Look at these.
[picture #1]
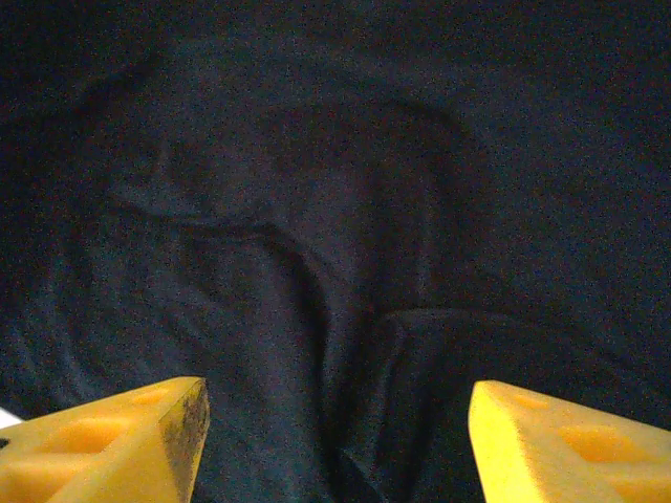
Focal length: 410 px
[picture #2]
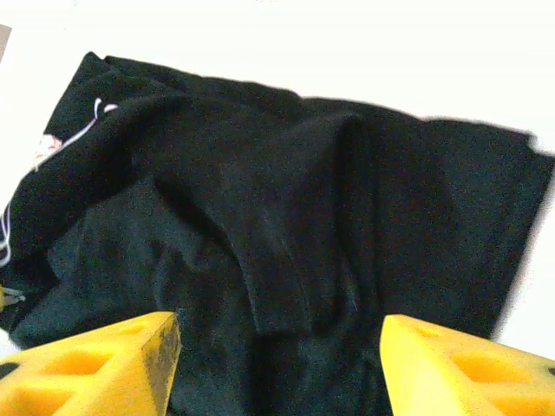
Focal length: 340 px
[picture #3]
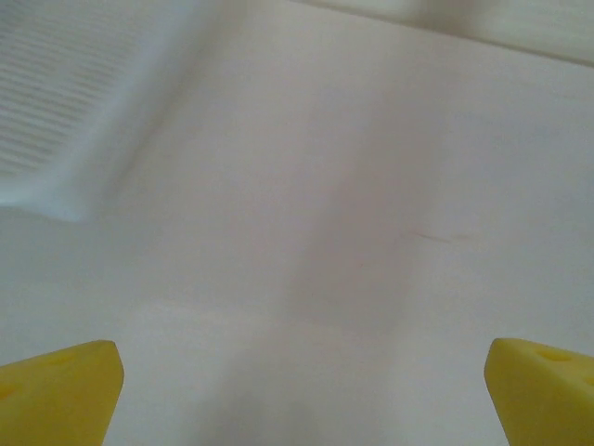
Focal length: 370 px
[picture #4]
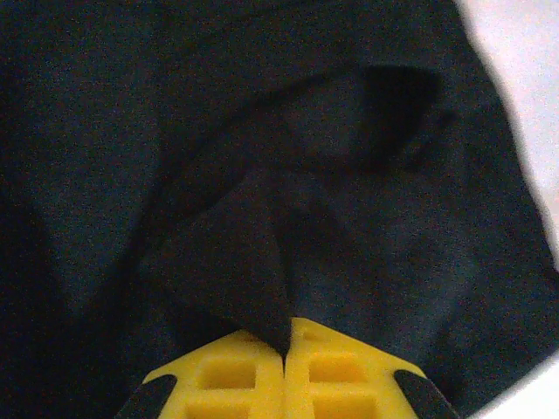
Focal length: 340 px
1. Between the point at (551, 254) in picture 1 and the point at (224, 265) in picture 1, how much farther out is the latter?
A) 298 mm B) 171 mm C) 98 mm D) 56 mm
D
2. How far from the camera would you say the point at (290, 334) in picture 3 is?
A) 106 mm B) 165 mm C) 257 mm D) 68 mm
C
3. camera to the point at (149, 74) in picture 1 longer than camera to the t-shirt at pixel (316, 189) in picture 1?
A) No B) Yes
B
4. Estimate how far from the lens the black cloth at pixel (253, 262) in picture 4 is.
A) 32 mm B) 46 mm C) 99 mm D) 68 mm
C
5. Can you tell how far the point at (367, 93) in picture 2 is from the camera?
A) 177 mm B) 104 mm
A
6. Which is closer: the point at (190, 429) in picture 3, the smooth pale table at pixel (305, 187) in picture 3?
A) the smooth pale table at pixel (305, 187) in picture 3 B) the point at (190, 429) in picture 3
B
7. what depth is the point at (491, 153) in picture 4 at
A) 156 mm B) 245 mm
A
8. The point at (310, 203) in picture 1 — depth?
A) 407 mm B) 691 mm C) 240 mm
C
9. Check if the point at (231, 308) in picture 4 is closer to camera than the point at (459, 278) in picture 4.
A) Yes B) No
A
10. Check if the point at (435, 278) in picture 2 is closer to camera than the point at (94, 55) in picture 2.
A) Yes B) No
A
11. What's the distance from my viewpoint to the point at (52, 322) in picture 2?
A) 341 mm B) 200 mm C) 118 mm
B
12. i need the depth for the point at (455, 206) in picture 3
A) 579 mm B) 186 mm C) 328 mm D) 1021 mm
C
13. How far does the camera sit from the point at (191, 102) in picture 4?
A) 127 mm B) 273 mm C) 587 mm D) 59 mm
A
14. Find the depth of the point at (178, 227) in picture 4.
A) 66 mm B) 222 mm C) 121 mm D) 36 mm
C
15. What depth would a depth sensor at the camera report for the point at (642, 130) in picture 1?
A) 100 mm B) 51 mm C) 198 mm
C
